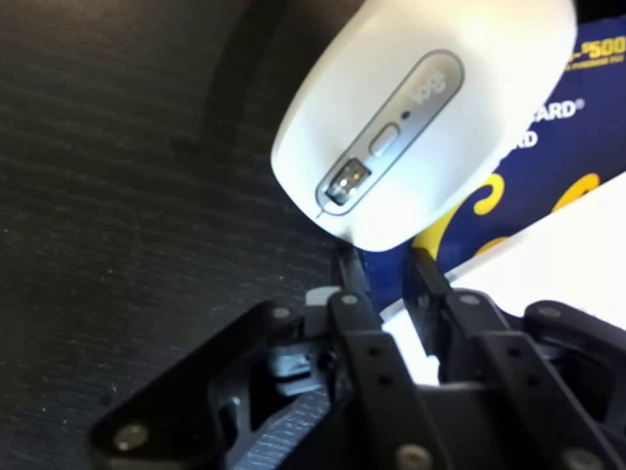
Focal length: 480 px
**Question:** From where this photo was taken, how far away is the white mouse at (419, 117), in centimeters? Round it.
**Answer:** Approximately 13 centimeters.

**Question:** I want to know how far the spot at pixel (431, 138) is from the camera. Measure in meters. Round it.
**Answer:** Approximately 0.13 meters.

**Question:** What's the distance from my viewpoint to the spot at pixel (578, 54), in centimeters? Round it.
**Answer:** Approximately 16 centimeters.

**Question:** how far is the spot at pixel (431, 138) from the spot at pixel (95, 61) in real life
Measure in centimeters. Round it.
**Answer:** Approximately 12 centimeters.

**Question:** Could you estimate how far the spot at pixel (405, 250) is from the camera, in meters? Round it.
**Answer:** Approximately 0.17 meters.

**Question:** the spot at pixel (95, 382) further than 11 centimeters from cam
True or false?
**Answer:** True.

